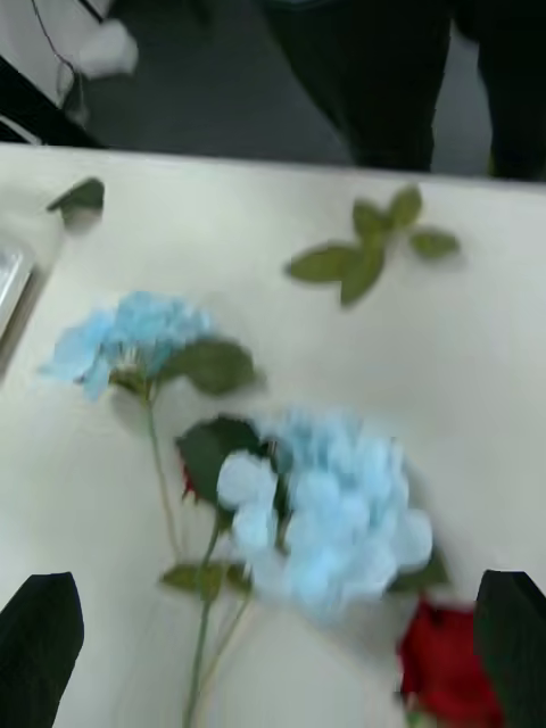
- For this image, determine the depth of the spot at (455, 279). [cm]
- 36.6 centimetres
- How far does the spot at (259, 654) lie from the point of view of this shot? [cm]
- 37.3 centimetres
- Let me check the distance from the spot at (470, 647) to the spot at (259, 654). [cm]
- 18.7 centimetres
- Give the depth of the spot at (410, 639) relative to the camera. [cm]
- 28.1 centimetres
- camera to the spot at (64, 661) distance pls
[cm]
- 8.6 centimetres
- If you measured straight from the spot at (410, 639) to the spot at (64, 661) with a ruler, what would you get? [cm]
- 26.2 centimetres
- distance camera the spot at (74, 42)
[cm]
- 218.6 centimetres
